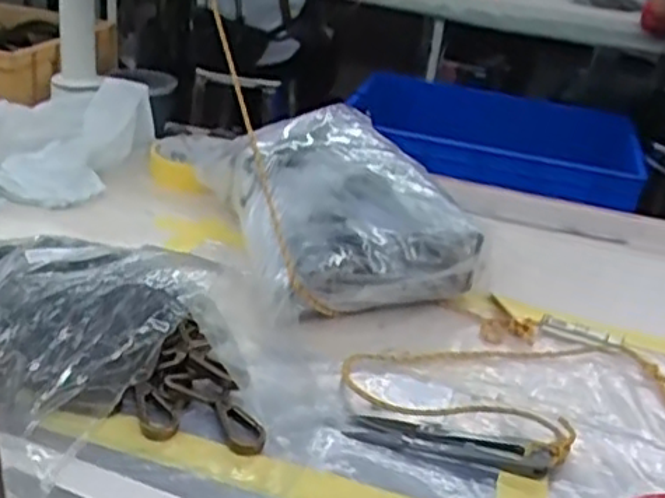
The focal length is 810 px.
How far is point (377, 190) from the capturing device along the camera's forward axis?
0.55 m

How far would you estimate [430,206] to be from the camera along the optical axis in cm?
55.2

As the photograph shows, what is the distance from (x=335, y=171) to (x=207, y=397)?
201 millimetres

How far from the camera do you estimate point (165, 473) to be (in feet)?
1.24

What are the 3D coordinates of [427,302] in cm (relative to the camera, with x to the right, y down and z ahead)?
(6.6, 3.7, 56.1)

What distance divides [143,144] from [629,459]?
19.46 inches

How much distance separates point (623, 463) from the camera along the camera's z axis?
421mm

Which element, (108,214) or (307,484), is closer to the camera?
(307,484)

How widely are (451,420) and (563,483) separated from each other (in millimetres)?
64

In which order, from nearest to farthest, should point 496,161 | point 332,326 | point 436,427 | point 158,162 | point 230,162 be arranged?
point 436,427 → point 332,326 → point 230,162 → point 158,162 → point 496,161

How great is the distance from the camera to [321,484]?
383 mm

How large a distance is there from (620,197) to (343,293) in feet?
5.99

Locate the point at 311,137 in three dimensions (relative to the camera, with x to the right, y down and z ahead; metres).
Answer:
(-0.015, -0.079, 0.577)

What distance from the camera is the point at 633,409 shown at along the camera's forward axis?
476mm

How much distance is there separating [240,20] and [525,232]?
6.096ft

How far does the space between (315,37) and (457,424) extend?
7.593 feet

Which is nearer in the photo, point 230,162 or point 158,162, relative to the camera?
point 230,162

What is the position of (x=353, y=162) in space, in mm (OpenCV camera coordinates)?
(15, -60, 566)

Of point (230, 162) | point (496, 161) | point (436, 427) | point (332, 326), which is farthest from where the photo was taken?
point (496, 161)

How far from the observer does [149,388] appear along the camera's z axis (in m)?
0.42

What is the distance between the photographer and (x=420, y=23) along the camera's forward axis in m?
2.69

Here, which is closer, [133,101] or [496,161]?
[133,101]

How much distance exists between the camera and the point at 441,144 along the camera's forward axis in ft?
6.82
